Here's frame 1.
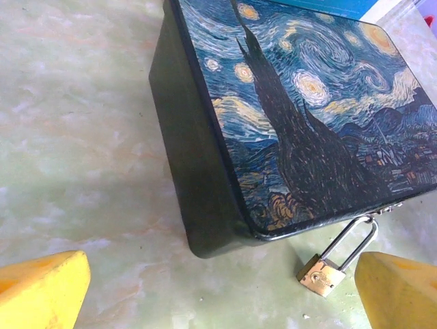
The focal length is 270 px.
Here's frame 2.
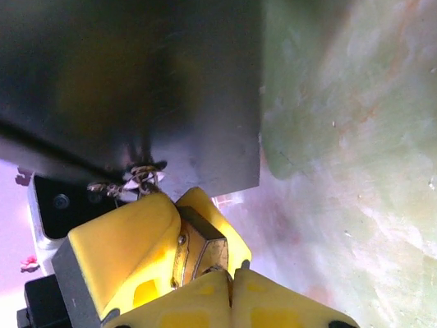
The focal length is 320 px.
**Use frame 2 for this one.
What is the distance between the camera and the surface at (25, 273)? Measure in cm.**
74.3

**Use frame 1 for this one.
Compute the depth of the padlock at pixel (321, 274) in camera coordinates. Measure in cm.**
20.5

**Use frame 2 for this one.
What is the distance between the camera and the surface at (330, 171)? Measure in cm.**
16.3

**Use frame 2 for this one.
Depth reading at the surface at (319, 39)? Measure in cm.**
14.7

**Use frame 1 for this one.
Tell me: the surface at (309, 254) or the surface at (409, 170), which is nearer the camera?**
surface at (409, 170)

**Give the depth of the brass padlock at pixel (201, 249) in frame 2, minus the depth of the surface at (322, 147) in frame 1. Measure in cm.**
-7.0

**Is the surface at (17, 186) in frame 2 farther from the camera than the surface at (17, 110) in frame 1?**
yes

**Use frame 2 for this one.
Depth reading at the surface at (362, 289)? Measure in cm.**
15.8

